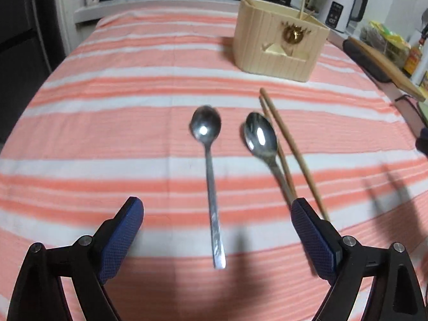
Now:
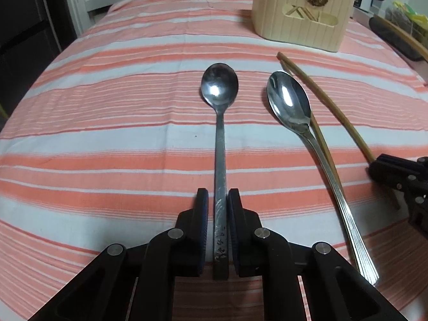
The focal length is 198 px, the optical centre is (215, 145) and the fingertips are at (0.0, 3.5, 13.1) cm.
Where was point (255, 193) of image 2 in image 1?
[235, 209]
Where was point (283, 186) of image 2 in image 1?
[255, 203]
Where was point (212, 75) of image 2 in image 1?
[200, 116]
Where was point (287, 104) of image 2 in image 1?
[259, 140]
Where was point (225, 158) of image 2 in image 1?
[214, 185]
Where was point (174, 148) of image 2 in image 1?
[175, 176]
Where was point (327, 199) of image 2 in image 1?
[286, 212]
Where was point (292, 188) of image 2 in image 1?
[261, 204]
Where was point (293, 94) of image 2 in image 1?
[264, 132]
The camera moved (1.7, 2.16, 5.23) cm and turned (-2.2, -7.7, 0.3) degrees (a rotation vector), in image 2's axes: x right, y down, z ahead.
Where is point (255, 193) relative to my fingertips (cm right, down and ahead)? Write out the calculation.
Same point in image 1: (235, 209)
Lens distortion: small
With the camera's turn undone = (235, 209) rotated by (2.2, 7.7, -0.3) degrees = (262, 202)
Shift in y = 202 − 193 = 9 px, too small to triangulate
Depth by eye ≈ 12.8 cm
Right of the camera ≈ 2.7 cm
Down from the camera ≈ 3.3 cm
Offset = (right, down, depth) − fingertips = (2.7, 3.3, 12.8) − (0.0, 3.5, 13.1) = (2.7, -0.2, -0.3) cm
Between the fingers? maybe
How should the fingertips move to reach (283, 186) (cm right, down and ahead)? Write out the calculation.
Same point in image 1: (255, 203)
Lens distortion: too large to triangulate
Depth by eye ≈ 13.1 cm
Right of the camera ≈ 4.8 cm
Down from the camera ≈ 2.9 cm
Offset = (right, down, depth) − fingertips = (4.8, 2.9, 13.1) − (0.0, 3.5, 13.1) = (4.8, -0.6, 0.0) cm
Between the fingers? maybe
